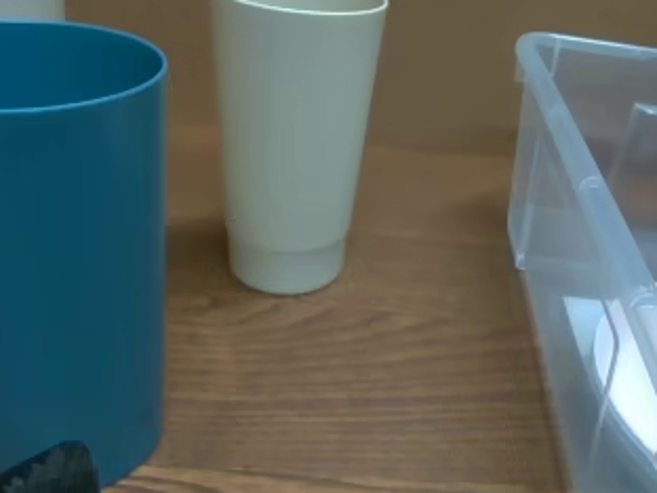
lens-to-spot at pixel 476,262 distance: 451 mm
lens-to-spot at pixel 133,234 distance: 237 mm
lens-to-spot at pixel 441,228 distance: 488 mm
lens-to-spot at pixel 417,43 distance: 564 mm
